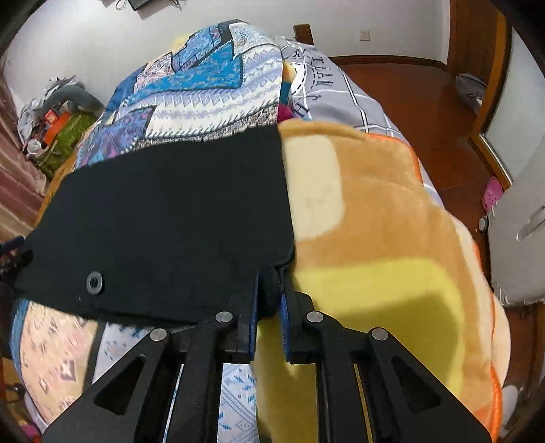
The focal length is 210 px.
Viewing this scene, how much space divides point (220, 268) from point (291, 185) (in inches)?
3.26

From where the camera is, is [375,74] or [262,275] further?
[375,74]

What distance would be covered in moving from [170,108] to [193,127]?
7.2 centimetres

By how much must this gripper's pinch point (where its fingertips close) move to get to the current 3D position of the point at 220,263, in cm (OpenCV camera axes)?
(-3.1, -1.2, 0.4)

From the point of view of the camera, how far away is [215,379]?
0.050 meters

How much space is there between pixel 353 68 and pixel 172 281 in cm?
175.1

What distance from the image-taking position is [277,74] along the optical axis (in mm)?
257

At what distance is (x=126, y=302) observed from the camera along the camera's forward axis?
0.124 m

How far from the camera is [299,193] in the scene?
0.157 metres

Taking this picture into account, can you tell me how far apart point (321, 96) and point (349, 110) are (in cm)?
4.9

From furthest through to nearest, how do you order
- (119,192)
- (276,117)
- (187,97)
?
(187,97)
(276,117)
(119,192)

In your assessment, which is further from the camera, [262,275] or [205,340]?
[262,275]

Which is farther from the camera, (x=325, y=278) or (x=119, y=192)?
(x=119, y=192)

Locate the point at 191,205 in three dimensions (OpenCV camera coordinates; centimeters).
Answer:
(-5.8, -1.6, 15.4)

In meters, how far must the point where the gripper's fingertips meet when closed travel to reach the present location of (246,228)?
0.040

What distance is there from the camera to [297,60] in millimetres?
281

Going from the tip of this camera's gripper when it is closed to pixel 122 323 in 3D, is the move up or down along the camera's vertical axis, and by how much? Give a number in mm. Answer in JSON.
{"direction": "down", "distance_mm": 40}

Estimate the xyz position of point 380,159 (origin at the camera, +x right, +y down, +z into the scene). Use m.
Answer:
(0.106, -0.062, 0.168)

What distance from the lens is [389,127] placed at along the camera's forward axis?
21.3 cm

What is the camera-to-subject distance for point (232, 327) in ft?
0.239

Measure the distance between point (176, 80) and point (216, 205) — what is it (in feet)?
1.145

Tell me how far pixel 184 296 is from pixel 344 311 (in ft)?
0.329

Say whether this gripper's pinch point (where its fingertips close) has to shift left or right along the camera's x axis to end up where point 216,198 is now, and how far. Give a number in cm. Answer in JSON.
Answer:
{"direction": "left", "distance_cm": 3.9}

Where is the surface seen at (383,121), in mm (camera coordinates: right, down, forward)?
(151, -136, 218)

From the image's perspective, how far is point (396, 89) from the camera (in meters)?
0.971

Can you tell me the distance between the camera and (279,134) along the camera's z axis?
188 millimetres

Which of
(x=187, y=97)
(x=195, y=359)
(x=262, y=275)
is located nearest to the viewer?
(x=195, y=359)
